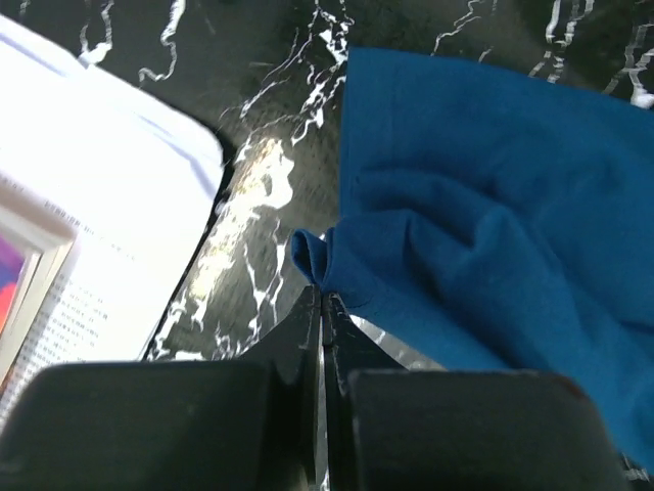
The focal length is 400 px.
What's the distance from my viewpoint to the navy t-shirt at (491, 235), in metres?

0.210 metres

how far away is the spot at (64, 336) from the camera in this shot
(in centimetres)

27.3 centimetres

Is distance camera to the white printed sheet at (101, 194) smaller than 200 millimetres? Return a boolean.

False

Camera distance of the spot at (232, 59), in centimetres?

22.3 centimetres

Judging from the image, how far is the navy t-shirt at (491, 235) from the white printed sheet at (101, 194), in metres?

0.229 metres

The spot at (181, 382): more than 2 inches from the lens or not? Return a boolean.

False

